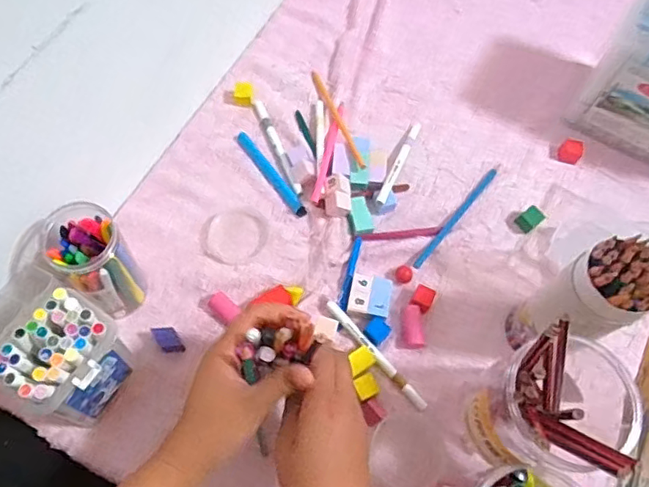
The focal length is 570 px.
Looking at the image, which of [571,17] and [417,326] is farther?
[571,17]

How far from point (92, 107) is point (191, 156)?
0.161 m

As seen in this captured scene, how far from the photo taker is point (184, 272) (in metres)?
0.578

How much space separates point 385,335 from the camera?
0.560m

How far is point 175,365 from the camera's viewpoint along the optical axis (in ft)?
1.755

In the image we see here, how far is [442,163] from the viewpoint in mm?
662

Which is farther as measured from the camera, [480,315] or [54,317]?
[480,315]

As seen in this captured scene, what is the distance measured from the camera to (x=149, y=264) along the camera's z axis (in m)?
0.579

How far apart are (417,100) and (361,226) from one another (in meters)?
0.202

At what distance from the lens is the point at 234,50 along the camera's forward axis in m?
0.695

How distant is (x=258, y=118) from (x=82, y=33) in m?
0.255

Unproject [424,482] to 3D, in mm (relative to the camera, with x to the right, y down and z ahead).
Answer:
(86, 207, 494)

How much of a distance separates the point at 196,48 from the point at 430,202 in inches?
12.16

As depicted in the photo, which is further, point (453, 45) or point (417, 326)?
point (453, 45)

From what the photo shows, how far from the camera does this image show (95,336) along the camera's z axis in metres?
0.417

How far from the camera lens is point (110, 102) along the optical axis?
513 mm

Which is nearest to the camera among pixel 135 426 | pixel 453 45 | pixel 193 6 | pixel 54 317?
pixel 54 317

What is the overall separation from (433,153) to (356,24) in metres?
0.218

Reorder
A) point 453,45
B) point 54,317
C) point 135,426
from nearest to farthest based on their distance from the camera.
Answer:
point 54,317
point 135,426
point 453,45

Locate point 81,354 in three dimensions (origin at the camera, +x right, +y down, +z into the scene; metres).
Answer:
(-0.179, 0.082, 0.409)

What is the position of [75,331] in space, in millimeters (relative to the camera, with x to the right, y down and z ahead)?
(-185, 65, 413)

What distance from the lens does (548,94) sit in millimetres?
723

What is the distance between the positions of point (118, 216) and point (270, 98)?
0.227m
